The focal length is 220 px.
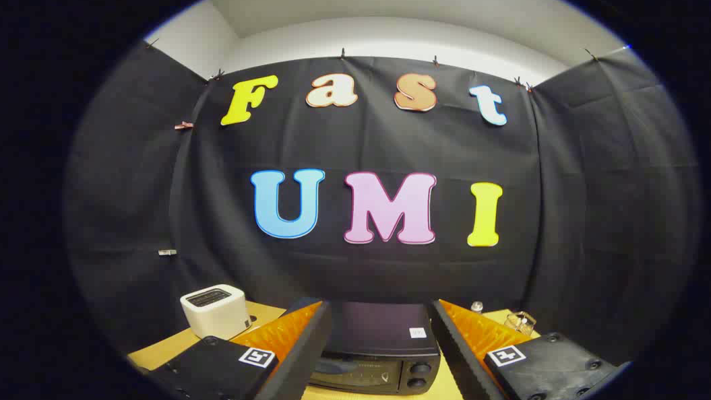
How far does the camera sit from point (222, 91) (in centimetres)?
98.3

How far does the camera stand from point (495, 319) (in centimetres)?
55.3

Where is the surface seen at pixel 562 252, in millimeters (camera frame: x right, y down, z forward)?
(949, 261, 654)

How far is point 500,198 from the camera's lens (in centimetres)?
84.2

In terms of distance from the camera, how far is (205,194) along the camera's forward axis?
0.901 metres

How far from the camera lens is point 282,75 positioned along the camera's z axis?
38.22 inches

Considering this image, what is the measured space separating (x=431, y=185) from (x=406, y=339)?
69.6 cm

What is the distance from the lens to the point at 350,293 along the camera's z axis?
831 mm

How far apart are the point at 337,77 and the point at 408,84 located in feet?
1.166

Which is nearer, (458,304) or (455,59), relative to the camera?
(458,304)

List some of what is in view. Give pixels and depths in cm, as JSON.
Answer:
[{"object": "closed toaster oven", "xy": [379, 357], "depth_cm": 26.1}, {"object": "white toaster", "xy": [215, 310], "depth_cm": 43.2}]

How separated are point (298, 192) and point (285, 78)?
2.394ft

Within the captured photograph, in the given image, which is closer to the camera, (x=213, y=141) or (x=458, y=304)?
(x=458, y=304)

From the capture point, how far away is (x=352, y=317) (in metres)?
0.415

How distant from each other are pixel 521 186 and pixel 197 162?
5.367 feet

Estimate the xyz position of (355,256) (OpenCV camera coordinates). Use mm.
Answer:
(-3, 258, 849)

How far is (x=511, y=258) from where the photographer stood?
0.807 metres
